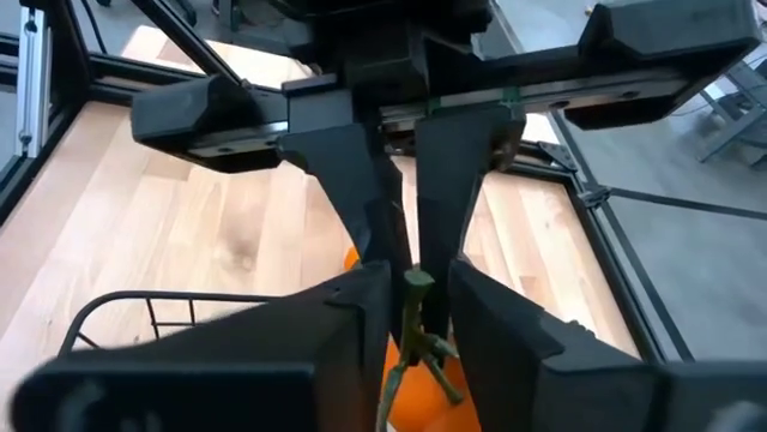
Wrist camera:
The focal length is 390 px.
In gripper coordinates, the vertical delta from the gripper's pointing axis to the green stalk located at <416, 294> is 0.5 inches down.
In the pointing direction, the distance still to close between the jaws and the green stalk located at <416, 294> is 0.4 inches.
